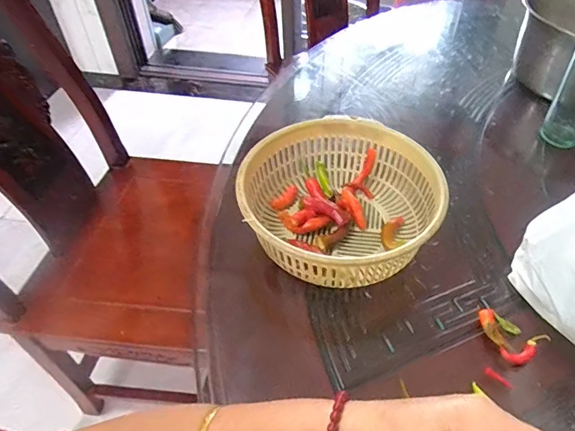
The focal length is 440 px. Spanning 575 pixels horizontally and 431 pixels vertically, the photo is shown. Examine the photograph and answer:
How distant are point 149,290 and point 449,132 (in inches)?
22.92

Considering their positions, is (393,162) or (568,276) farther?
(393,162)

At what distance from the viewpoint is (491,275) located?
0.426 meters

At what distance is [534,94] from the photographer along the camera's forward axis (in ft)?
2.257

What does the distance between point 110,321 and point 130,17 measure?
2111mm

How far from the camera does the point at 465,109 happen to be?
626 millimetres

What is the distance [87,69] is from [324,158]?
2047 mm

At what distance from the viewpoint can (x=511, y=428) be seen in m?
0.210

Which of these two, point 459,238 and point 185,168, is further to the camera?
point 185,168

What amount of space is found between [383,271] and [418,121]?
31.3cm

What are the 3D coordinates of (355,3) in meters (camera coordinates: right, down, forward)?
(0.297, -0.919, 1.829)

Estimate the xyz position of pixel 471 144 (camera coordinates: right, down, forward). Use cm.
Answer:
(25.2, -9.8, 56.6)

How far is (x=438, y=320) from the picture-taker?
392 mm

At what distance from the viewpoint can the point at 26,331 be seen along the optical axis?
2.537ft

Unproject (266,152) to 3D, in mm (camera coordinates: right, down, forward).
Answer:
(-20, -66, 459)

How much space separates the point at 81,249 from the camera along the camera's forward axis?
90.7 cm

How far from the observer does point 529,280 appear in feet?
1.208

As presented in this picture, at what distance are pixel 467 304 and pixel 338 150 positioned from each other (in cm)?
21.7

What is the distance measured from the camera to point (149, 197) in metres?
0.985

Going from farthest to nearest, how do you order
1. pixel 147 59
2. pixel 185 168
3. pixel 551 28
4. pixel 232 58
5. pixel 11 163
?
pixel 147 59, pixel 232 58, pixel 185 168, pixel 11 163, pixel 551 28

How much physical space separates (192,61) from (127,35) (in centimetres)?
43.6

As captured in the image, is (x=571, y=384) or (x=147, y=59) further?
(x=147, y=59)

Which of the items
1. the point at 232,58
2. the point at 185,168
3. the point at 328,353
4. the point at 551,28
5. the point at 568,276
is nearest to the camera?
the point at 568,276
